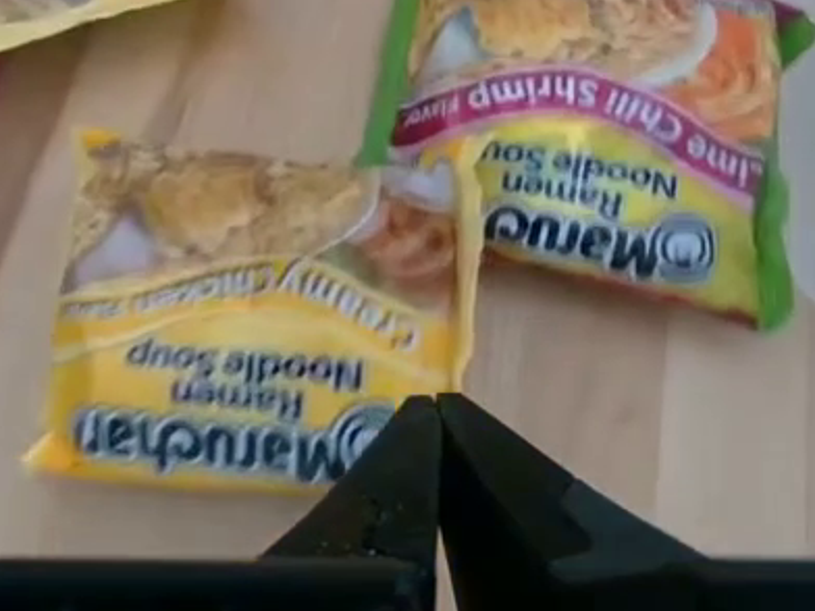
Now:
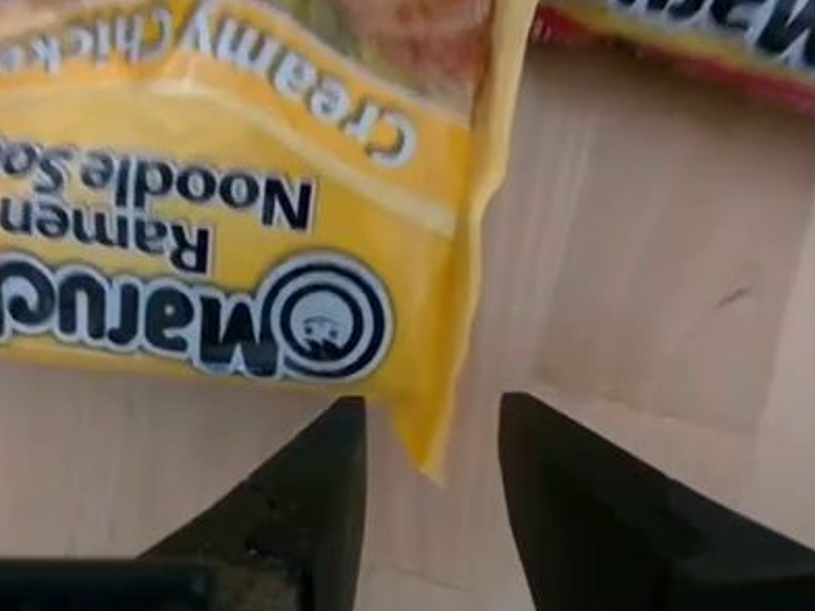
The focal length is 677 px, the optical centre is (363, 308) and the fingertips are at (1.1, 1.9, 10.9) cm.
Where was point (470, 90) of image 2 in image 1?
[446, 304]
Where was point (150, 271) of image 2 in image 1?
[265, 421]
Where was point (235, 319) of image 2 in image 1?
[318, 447]
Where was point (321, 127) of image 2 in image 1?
[365, 331]
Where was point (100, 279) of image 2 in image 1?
[233, 428]
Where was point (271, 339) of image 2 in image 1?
[340, 458]
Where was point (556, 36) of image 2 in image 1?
[495, 264]
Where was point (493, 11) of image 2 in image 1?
[456, 256]
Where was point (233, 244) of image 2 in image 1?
[317, 402]
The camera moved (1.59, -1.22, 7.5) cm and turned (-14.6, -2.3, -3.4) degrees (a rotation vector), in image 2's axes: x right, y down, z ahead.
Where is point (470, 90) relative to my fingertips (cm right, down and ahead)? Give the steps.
Same point in image 1: (446, 304)
Lens distortion: small
Corrected for the turn = (446, 304) rotated by (14.6, 2.3, 3.4) degrees = (483, 133)
Disparity in y = 133 - 90 = 43 px
Pixels from centre = 133 - 308 = -175 px
Depth = (focal length * move down - pixels from centre * move ahead) / disparity = (677 * (-1.22) - (-175) * 7.5) / 43 = (-825.94 - (-1312.5)) / 43 = 486.56 / 43 = 11.3 cm
Right of the camera = (x - centre x) * depth / focal length = (470 - 363) * 11.3 / 677 = 1.8 cm
Down from the camera = (y - centre y) * depth / focal length = (90 - 308) * 11.3 / 677 = -3.6 cm
From the fingertips = (right, down, depth) - fingertips = (1.8, -3.6, 11.3) - (1.1, 1.9, 10.9) = (0.7, -5.5, 0.4) cm
Between the fingers? no
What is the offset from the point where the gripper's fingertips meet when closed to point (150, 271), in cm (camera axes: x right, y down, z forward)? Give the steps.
Same point in image 1: (265, 421)
Lens distortion: small
Corrected for the turn = (265, 421) rotated by (14.6, 2.3, 3.4) degrees = (292, 242)
Disparity in x = 292 - 150 = 142 px
Pixels from centre = 292 - 363 = -71 px
Depth = (focal length * move right - pixels from centre * move ahead) / disparity = (677 * 1.59 - (-71) * 7.5) / 142 = (1076.43 - (-532.5)) / 142 = 1608.93 / 142 = 11.3 cm
Right of the camera = (x - centre x) * depth / focal length = (150 - 363) * 11.3 / 677 = -3.6 cm
Down from the camera = (y - centre y) * depth / focal length = (271 - 308) * 11.3 / 677 = -0.6 cm
From the fingertips = (right, down, depth) - fingertips = (-3.6, -0.6, 11.3) - (1.1, 1.9, 10.9) = (-4.7, -2.5, 0.4) cm
Between the fingers? no
